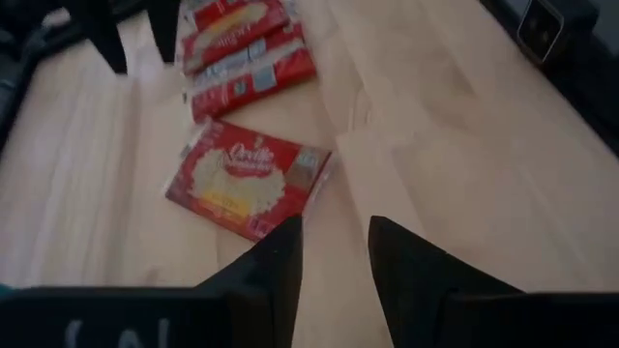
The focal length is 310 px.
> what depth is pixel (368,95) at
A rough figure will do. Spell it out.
thirty-three centimetres
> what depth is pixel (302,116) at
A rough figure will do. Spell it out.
thirty-five centimetres
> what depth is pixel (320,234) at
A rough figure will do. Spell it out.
twenty-eight centimetres
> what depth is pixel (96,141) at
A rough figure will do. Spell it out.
forty-five centimetres
